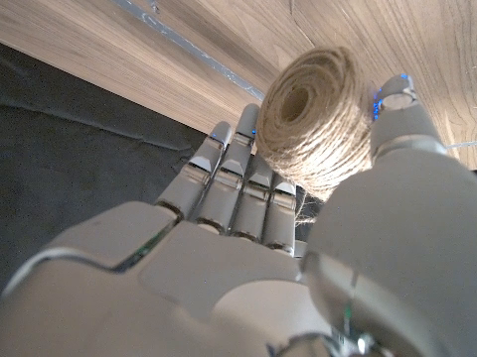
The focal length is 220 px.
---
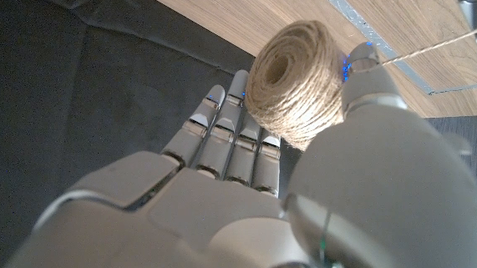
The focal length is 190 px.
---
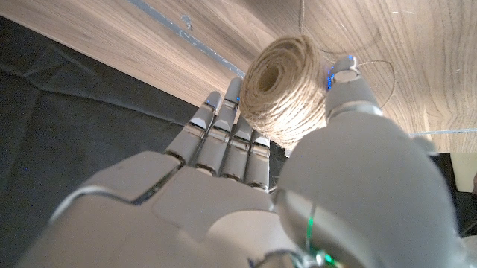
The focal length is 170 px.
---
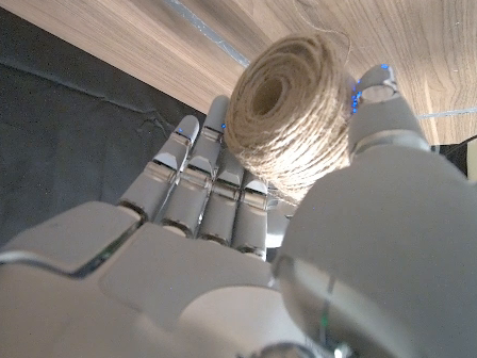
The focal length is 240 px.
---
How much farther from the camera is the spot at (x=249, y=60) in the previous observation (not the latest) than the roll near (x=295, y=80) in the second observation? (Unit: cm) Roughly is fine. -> 22 cm
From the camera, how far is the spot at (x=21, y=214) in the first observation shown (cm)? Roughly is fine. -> 42 cm
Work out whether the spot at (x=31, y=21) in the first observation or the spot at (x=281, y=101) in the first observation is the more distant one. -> the spot at (x=31, y=21) in the first observation
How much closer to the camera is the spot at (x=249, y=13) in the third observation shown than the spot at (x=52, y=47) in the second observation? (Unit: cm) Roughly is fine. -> 14 cm
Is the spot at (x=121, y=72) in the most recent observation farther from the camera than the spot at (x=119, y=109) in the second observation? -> yes
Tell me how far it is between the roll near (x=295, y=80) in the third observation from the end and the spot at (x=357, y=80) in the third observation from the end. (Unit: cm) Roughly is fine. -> 3 cm
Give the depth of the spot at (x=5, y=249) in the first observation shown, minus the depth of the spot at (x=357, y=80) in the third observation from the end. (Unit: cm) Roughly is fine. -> 33 cm
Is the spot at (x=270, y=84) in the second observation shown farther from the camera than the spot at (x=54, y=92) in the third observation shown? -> no
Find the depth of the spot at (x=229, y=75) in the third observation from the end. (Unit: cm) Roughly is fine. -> 51 cm
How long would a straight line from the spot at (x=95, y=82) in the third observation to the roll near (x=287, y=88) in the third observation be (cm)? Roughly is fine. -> 51 cm
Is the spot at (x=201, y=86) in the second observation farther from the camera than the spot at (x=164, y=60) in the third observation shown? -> yes
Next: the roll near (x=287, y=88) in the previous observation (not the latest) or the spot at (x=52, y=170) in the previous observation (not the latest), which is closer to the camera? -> the roll near (x=287, y=88) in the previous observation (not the latest)
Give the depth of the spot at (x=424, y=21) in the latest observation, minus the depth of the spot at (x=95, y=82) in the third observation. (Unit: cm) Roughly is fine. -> -8 cm
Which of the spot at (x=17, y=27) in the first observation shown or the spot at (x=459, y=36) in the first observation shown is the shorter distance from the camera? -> the spot at (x=459, y=36) in the first observation shown
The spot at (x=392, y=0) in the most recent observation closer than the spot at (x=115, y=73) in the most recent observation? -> yes
